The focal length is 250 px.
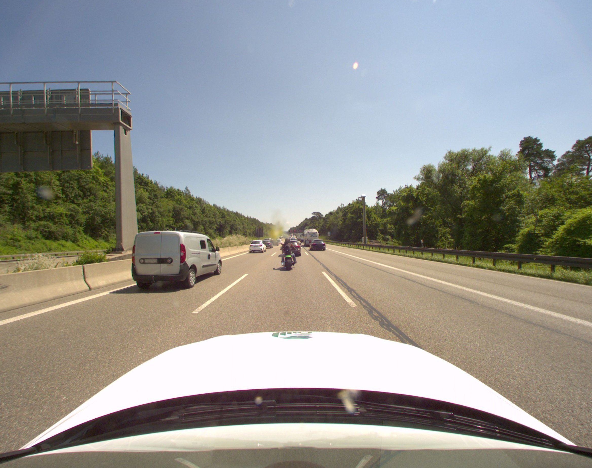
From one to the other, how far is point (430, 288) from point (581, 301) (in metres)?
2.96

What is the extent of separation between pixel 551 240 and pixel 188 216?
261ft

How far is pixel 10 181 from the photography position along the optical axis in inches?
1272

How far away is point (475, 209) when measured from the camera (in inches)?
1023

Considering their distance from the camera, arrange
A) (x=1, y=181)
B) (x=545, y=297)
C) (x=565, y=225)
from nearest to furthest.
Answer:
1. (x=545, y=297)
2. (x=565, y=225)
3. (x=1, y=181)

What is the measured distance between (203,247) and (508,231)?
27.1 meters

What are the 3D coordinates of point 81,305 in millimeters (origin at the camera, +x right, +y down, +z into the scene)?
(-5262, 1731, 5847)

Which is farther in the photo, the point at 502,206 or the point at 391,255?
the point at 502,206

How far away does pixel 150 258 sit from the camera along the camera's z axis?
280 inches

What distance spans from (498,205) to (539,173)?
2981 cm

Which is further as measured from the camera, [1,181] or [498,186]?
[1,181]

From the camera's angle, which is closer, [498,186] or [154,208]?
[498,186]

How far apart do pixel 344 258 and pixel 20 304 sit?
16374 millimetres

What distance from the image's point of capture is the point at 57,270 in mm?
6802

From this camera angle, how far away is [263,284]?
27.6 ft

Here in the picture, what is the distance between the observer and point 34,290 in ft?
20.0

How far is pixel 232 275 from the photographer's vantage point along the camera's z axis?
35.2 ft

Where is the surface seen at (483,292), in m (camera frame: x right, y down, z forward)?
(5.04, 1.55, 6.81)

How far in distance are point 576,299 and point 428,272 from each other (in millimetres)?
4956

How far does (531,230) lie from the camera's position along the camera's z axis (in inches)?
758

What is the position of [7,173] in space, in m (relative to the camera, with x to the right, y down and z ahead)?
(-14.56, -3.00, 12.02)

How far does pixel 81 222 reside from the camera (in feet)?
124

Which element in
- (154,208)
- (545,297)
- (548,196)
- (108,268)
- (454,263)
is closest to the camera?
(545,297)
